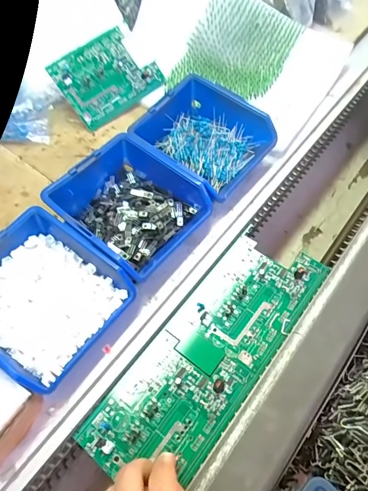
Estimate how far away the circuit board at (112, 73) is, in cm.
48.7
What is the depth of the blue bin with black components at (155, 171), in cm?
37.0
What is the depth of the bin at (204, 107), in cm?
41.8
